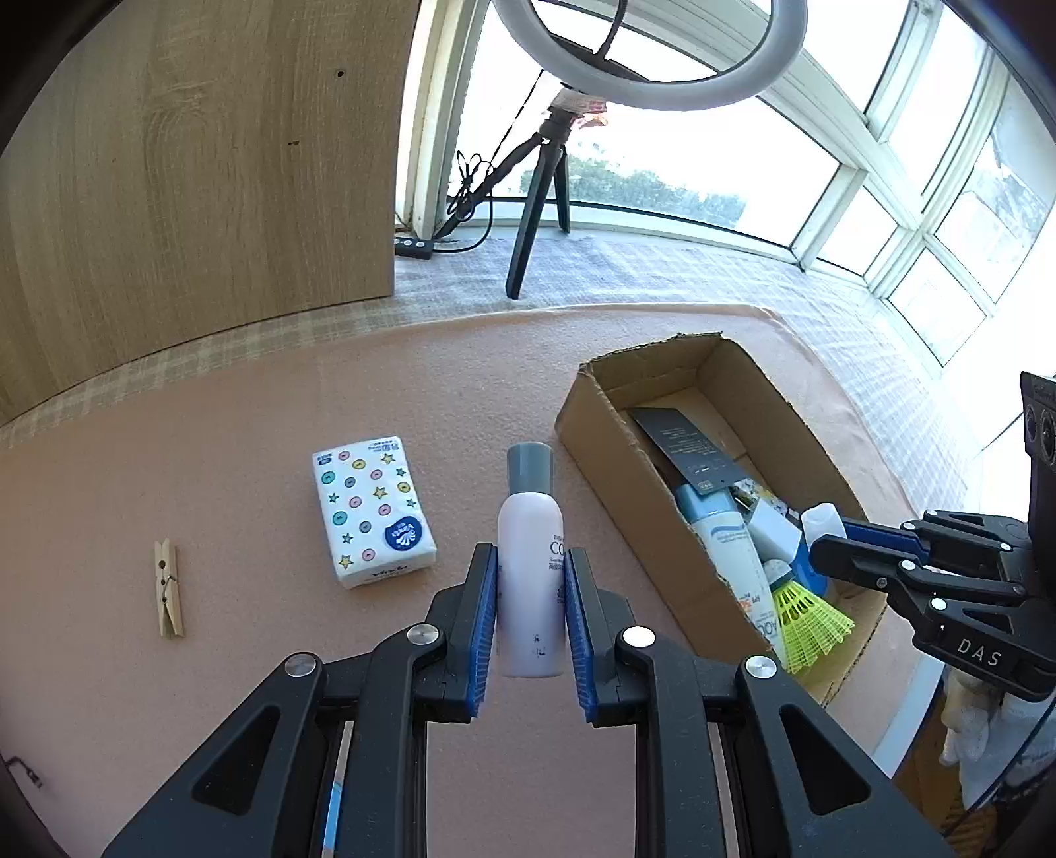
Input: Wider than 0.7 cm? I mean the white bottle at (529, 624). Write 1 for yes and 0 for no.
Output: 1
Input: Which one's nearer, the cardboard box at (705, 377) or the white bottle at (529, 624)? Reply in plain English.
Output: Depth-wise, of the cardboard box at (705, 377) and the white bottle at (529, 624), the nearer is the white bottle.
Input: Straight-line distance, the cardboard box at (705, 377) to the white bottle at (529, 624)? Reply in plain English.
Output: Going straight from the cardboard box at (705, 377) to the white bottle at (529, 624) covers 30.6 cm.
